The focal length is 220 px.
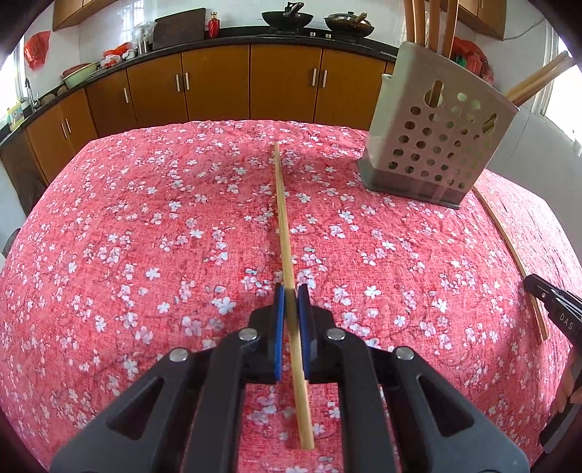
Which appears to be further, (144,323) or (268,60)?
(268,60)

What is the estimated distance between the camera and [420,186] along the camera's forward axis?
0.19m

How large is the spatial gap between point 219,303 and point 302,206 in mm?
101

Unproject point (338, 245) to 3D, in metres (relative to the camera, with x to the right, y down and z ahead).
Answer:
(0.034, 0.006, 0.158)

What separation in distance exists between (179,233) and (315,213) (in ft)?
0.35

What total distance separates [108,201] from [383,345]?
0.871ft

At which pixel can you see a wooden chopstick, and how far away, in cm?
[284,222], 15.8 cm

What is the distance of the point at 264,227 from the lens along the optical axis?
0.16 m

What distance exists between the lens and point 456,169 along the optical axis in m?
0.17

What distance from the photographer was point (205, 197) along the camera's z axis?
18.0 cm

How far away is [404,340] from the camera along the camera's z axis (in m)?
0.12

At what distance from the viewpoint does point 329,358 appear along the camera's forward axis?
71 millimetres

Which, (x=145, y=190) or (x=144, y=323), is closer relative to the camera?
(x=144, y=323)

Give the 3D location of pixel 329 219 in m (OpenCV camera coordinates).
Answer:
(0.031, -0.014, 0.173)

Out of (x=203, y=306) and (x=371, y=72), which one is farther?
(x=371, y=72)

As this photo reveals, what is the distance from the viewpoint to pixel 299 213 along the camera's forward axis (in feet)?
0.57

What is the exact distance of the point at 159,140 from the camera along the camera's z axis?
0.24 m

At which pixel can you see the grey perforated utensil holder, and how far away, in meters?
(436, 134), 0.147 meters

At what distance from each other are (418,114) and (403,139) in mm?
29

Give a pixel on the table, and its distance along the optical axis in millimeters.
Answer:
(145,218), 159 millimeters
